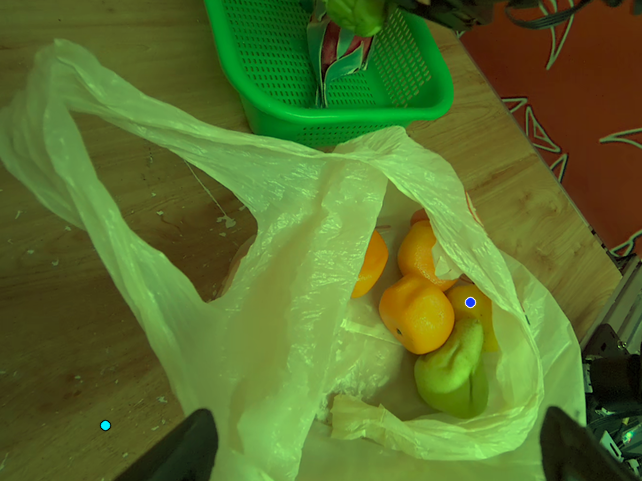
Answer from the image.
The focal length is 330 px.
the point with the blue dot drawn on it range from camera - 31 cm
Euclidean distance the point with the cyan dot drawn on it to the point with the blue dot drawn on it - 31 cm
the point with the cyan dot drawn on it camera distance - 26 cm
